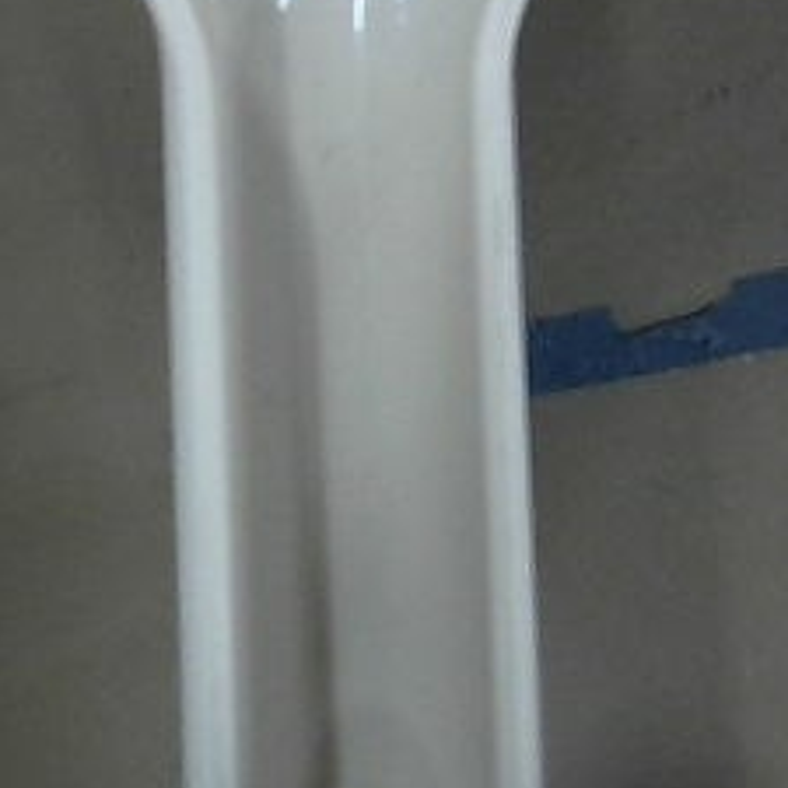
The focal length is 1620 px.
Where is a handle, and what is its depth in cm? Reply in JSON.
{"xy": [341, 33], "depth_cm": 15.6}
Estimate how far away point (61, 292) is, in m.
0.21
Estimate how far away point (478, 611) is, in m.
0.15
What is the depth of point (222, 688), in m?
0.14
